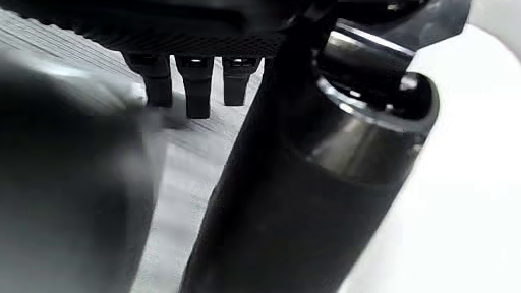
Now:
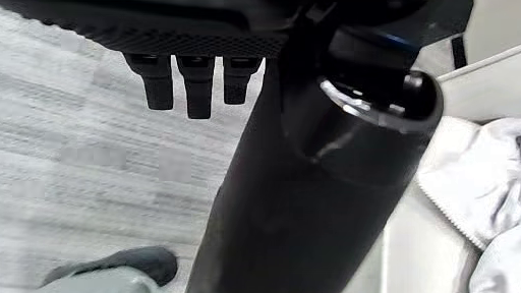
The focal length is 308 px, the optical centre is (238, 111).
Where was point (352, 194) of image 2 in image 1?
on the gripper
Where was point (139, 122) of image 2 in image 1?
out of view
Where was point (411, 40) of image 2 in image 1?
on the gripper
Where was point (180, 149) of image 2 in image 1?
hidden
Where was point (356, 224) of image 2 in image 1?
on the gripper
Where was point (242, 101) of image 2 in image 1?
on the gripper
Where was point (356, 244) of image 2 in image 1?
on the gripper
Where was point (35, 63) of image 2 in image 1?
out of view
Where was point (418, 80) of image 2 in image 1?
on the gripper
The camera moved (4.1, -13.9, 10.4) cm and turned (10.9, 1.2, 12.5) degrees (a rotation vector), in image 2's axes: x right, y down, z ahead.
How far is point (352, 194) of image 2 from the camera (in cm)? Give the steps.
Match in image 1: it moves with the camera, so can't triangulate
Depth ≈ 7.5 cm
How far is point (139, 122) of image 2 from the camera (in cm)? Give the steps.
Match in image 1: out of view, so can't triangulate
Depth ≈ 57.8 cm
